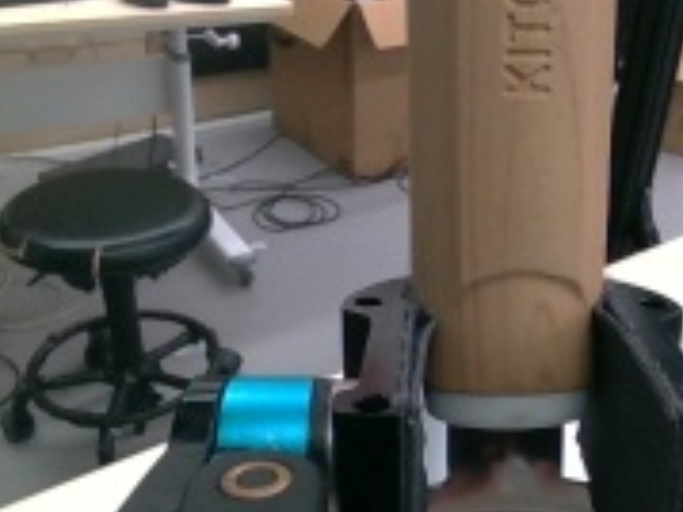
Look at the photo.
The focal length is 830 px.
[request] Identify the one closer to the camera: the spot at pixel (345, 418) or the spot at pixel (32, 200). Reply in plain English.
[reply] That would be the spot at pixel (345, 418).
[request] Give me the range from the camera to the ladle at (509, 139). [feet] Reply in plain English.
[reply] 0.3 ft.
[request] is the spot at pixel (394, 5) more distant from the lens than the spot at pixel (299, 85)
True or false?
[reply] false
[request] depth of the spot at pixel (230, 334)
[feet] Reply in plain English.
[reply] I'd estimate 5.9 ft.
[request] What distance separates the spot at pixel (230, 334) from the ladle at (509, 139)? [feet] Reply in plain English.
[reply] Estimated: 5.6 ft.
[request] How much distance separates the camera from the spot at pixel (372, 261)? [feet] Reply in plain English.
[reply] I'd estimate 6.8 ft.
